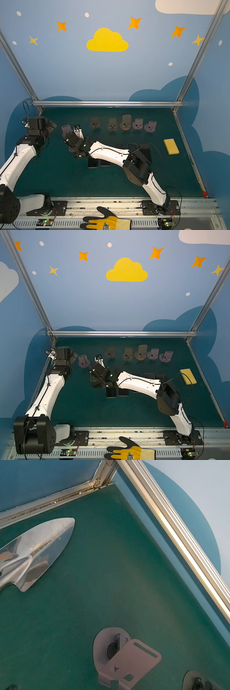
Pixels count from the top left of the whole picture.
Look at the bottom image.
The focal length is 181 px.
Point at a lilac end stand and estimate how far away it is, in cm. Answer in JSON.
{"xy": [125, 662], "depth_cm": 25.7}
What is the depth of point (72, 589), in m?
0.317
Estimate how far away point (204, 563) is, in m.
0.379
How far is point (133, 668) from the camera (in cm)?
26.2
